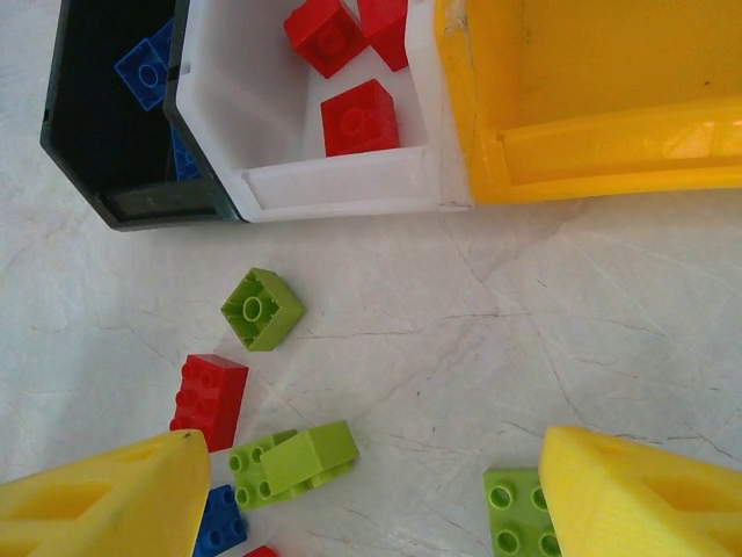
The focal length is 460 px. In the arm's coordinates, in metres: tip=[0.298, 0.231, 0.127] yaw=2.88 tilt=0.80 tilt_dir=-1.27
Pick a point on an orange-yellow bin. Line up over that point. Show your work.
Orange-yellow bin: pixel (583, 98)
Going straight down, the gripper lands at: (502, 408)
Gap right in the picture ~ 0.043 m
Gap up in the picture ~ 0.125 m
Picture right, in the arm's axes = (cos(yaw), sin(yaw)) = (cos(2.88), sin(2.88)) = (-0.966, 0.259)
Picture up, in the arm's axes = (-sin(yaw), cos(yaw)) = (-0.259, -0.966)
Move = gap right * picture right + gap up * picture up = 0.043 * (-0.966, 0.259) + 0.125 * (-0.259, -0.966) = (-0.074, -0.110) m
Target = tip + move = (0.298, 0.231) + (-0.074, -0.110) = (0.224, 0.121) m
Length of the move = sqrt((-0.074)**2 + (-0.110)**2) = 0.133 m
Lined up before the move (within 0.02 m)? 0.133 >= 0.02, so no
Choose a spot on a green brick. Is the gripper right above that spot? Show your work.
Green brick: pixel (261, 310)
Going straight down, the gripper lands at: (502, 408)
Gap right in the picture ~ -0.115 m
Gap up in the picture ~ 0.047 m
Picture right, in the arm's axes = (cos(yaw), sin(yaw)) = (cos(2.88), sin(2.88)) = (-0.966, 0.259)
Picture up, in the arm's axes = (-sin(yaw), cos(yaw)) = (-0.259, -0.966)
Move = gap right * picture right + gap up * picture up = -0.115 * (-0.966, 0.259) + 0.047 * (-0.259, -0.966) = (0.099, -0.075) m
Target = tip + move = (0.298, 0.231) + (0.099, -0.075) = (0.397, 0.156) m
Length of the move = sqrt(0.099**2 + (-0.075)**2) = 0.124 m
Lined up (within 0.02 m)? 0.124 >= 0.02, so no
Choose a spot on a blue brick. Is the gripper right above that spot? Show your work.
Blue brick: pixel (140, 69)
Going straight down, the gripper lands at: (502, 408)
Gap right in the picture ~ -0.199 m
Gap up in the picture ~ 0.201 m
Picture right, in the arm's axes = (cos(yaw), sin(yaw)) = (cos(2.88), sin(2.88)) = (-0.966, 0.259)
Picture up, in the arm's axes = (-sin(yaw), cos(yaw)) = (-0.259, -0.966)
Move = gap right * picture right + gap up * picture up = -0.199 * (-0.966, 0.259) + 0.201 * (-0.259, -0.966) = (0.140, -0.246) m
Target = tip + move = (0.298, 0.231) + (0.140, -0.246) = (0.438, -0.015) m
Length of the move = sqrt(0.140**2 + (-0.246)**2) = 0.283 m
Lined up (within 0.02 m)? 0.283 >= 0.02, so no
